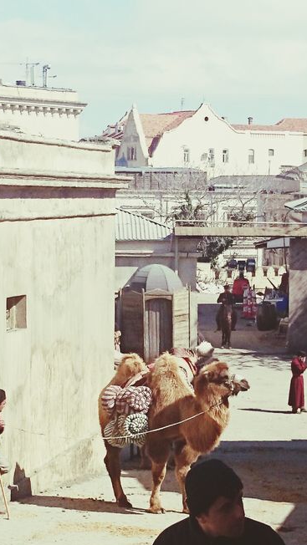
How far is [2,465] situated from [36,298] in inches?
114

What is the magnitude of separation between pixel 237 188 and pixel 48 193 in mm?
49644

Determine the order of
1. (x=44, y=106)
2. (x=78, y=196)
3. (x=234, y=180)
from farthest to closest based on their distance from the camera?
1. (x=234, y=180)
2. (x=44, y=106)
3. (x=78, y=196)

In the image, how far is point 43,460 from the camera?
17.3m

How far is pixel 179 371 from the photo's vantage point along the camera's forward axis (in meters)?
15.7

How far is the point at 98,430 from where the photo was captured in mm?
20304

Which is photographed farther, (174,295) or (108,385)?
(174,295)

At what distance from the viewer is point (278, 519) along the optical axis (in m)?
14.4

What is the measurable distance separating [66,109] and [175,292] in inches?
1544

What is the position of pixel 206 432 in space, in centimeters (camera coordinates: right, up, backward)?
(63, -192, -1513)

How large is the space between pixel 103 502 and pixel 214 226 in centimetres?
2773

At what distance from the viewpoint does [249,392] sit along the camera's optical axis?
2937cm

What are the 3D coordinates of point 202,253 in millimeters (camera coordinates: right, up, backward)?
(2186, 845, -57234)

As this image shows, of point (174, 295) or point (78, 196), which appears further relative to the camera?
point (174, 295)

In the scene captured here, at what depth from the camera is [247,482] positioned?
1739 centimetres

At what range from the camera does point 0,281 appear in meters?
15.6

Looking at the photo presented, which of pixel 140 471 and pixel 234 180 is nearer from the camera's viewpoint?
pixel 140 471

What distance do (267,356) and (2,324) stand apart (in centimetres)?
2247

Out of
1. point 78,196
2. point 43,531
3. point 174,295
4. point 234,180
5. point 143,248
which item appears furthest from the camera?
point 234,180

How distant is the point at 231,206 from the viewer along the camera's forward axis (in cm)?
6352

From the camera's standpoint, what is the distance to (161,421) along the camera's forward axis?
15527 millimetres

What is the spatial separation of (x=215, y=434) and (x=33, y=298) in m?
3.36

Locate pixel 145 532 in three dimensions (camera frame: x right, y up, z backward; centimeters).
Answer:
(-9, -287, -1388)
